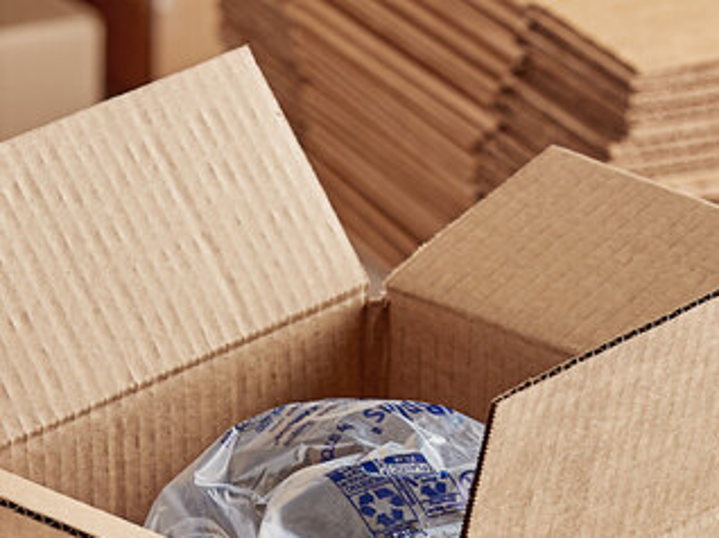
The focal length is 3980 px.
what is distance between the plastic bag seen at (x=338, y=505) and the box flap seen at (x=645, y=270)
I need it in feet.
0.4
